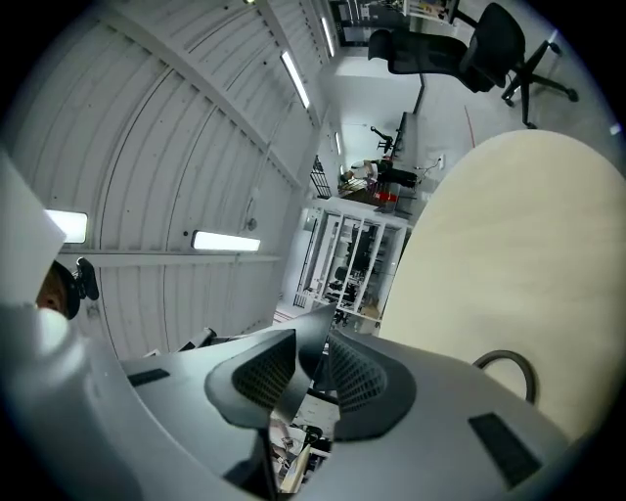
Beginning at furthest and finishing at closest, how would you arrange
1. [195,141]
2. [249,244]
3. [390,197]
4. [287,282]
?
[287,282] > [390,197] > [249,244] > [195,141]

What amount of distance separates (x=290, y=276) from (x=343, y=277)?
566.4cm

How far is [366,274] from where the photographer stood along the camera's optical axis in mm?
2977

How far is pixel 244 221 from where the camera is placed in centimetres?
242.0

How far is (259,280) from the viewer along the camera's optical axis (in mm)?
3453

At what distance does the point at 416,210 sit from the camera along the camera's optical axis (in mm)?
2543

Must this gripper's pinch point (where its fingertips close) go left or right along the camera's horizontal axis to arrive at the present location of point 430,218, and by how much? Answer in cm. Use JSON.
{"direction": "right", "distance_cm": 56.9}

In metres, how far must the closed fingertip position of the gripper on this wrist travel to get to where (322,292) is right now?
3.140

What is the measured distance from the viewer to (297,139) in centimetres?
319.7

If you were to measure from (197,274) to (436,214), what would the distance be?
2.556 m

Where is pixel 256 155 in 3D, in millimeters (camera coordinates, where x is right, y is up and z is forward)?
(-935, 1770, 2230)

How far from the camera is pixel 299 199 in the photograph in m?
3.757

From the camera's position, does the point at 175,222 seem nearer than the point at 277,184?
Yes

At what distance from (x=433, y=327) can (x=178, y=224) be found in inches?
90.06

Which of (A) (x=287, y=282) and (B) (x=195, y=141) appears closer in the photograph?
(B) (x=195, y=141)

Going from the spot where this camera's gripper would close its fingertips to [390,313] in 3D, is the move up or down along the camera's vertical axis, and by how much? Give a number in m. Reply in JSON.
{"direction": "down", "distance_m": 0.279}

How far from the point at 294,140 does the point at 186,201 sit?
2.989 meters

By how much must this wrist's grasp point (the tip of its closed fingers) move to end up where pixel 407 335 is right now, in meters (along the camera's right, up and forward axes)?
(0.403, -0.271, 0.386)

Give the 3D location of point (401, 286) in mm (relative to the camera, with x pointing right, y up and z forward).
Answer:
(507, -171, 731)

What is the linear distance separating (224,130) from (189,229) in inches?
56.18

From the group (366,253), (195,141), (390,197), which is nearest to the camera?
(195,141)

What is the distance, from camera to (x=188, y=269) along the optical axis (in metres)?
1.657

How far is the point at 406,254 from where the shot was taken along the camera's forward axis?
78.5 centimetres

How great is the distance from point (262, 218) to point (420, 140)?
4326mm

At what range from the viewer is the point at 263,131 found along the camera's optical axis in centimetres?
212.2

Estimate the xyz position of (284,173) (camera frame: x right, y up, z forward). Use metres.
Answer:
(-0.587, 1.867, 3.095)
